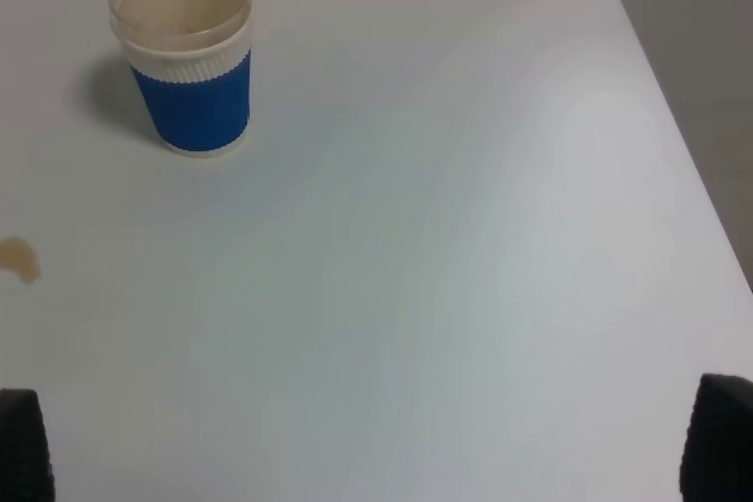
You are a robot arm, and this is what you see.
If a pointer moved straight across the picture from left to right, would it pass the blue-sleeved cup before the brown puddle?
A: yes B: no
B
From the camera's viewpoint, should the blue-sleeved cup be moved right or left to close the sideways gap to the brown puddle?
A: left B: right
A
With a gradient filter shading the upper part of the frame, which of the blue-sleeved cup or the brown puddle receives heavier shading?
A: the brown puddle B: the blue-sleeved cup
B
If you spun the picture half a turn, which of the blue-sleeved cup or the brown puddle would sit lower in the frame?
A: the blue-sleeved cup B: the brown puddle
A
